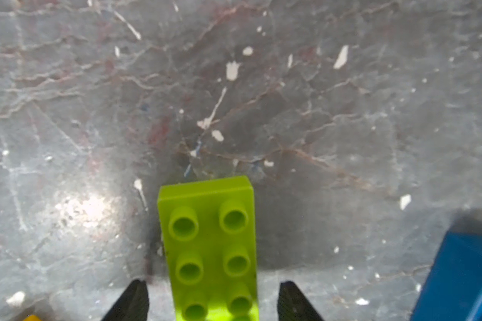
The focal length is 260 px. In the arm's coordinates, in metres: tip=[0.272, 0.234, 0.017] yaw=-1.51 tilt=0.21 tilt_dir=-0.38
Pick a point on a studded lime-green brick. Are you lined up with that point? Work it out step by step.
Studded lime-green brick: pixel (209, 233)
Spot straight below the gripper: (219, 292)
Error right in the picture ≈ -0.003 m
Error up in the picture ≈ 0.026 m
Picture right, in the arm's axes = (cos(yaw), sin(yaw)) = (cos(-1.51), sin(-1.51)) = (0.061, -0.998)
Picture up, in the arm's axes = (-sin(yaw), cos(yaw)) = (0.998, 0.061)
Move = error right * picture right + error up * picture up = -0.003 * (0.061, -0.998) + 0.026 * (0.998, 0.061) = (0.026, 0.005) m
Goal = tip + move = (0.272, 0.234) + (0.026, 0.005) = (0.298, 0.239) m
Length of the move = sqrt(0.026^2 + 0.005^2) = 0.026 m
Lined up (within 0.02 m)? 0.026 >= 0.02, so no
